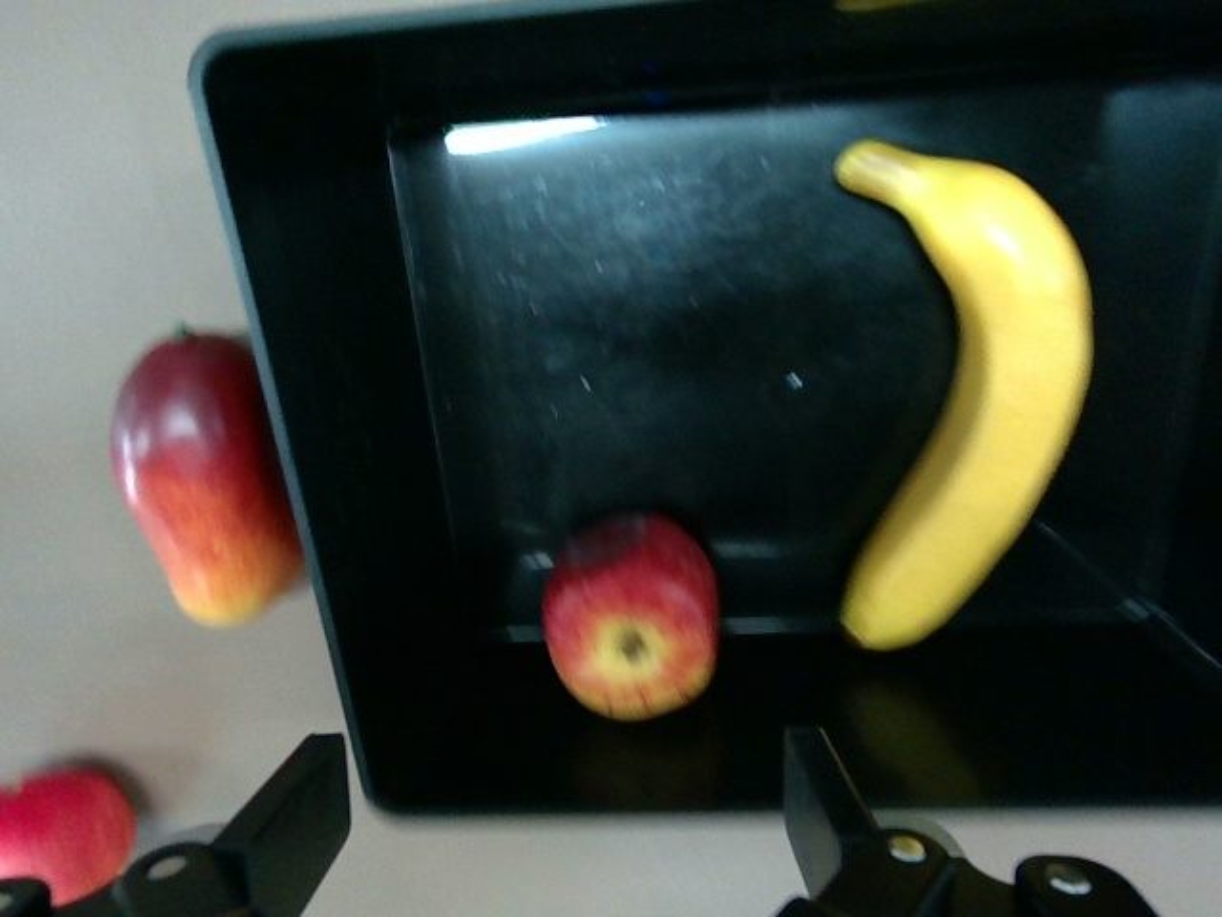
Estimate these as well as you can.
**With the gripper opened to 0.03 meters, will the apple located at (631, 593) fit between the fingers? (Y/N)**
N.

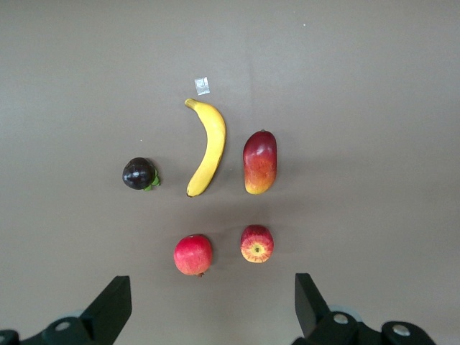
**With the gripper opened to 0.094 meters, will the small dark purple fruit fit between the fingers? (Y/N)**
Y.

